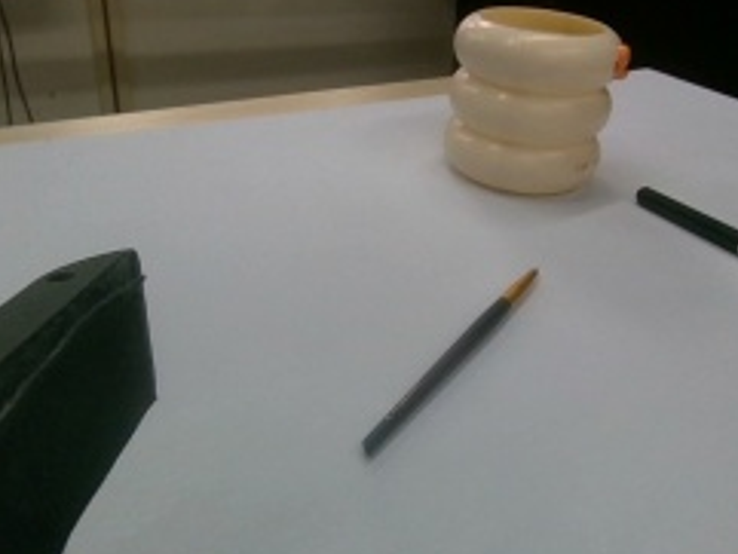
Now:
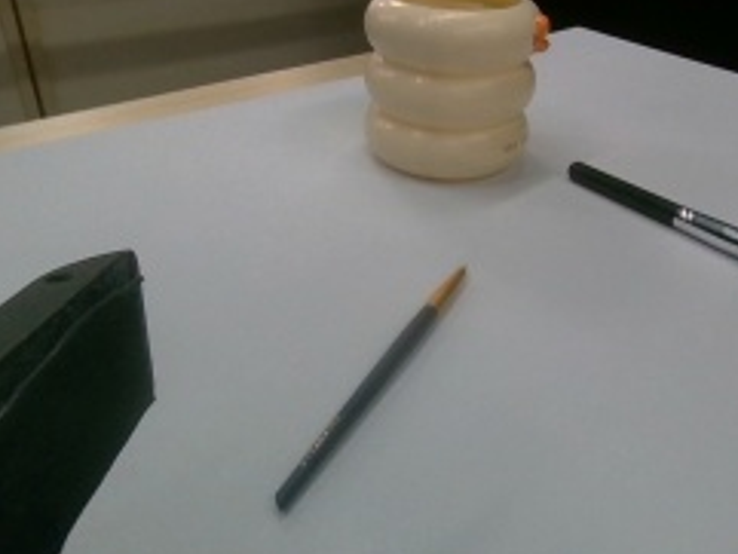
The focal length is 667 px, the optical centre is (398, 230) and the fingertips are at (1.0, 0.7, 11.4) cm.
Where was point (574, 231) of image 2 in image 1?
[640, 248]
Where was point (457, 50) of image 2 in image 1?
[541, 70]
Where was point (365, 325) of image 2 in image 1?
[442, 312]
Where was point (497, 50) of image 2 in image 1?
[579, 73]
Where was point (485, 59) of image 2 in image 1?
[566, 81]
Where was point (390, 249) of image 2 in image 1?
[465, 249]
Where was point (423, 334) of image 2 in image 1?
[496, 323]
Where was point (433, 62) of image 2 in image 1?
[517, 80]
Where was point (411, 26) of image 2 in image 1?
[500, 44]
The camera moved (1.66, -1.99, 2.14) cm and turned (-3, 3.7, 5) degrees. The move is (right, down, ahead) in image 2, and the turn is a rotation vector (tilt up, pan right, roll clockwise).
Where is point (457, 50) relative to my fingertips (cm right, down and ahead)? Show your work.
Same point in image 1: (541, 70)
Lens distortion: small
Corrected for the turn = (541, 70) rotated by (3, -3.7, -5) degrees = (482, 24)
Shift in y = 24 − 50 = -26 px
Pixels from centre = 24 − 230 = -206 px
Depth = (focal length × move down − pixels from centre × move ahead) / shift = (667 × (-1.99) − (-206) × 2.14) / (-26) = (-1327.33 − (-440.84)) / (-26) = -886.49 / (-26) = 34.1 cm
Right of the camera = (x − centre x) × depth / focal length = (457 − 398) × 34.1 / 667 = 3.0 cm
Down from the camera = (y − centre y) × depth / focal length = (50 − 230) × 34.1 / 667 = -9.2 cm
Offset = (right, down, depth) − fingertips = (3.0, -9.2, 34.1) − (1.0, 0.7, 11.4) = (2.0, -9.9, 22.7) cm
Would the fingertips close on that exact spot? no
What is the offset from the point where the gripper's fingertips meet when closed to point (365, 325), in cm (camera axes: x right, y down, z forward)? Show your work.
Same point in image 1: (442, 312)
Lens distortion: small
Corrected for the turn = (442, 312) rotated by (3, -3.7, -5) degrees = (404, 274)
Shift in y = 274 − 325 = -51 px
Pixels from centre = 274 − 230 = 44 px
Depth = (focal length × move down − pixels from centre × move ahead) / shift = (667 × (-1.99) − 44 × 2.14) / (-51) = (-1327.33 − 94.16) / (-51) = -1421.49 / (-51) = 27.9 cm
Right of the camera = (x − centre x) × depth / focal length = (365 − 398) × 27.9 / 667 = -1.4 cm
Down from the camera = (y − centre y) × depth / focal length = (325 − 230) × 27.9 / 667 = 4.0 cm
Offset = (right, down, depth) − fingertips = (-1.4, 4.0, 27.9) − (1.0, 0.7, 11.4) = (-2.4, 3.3, 16.5) cm
Would the fingertips close on that exact spot? no
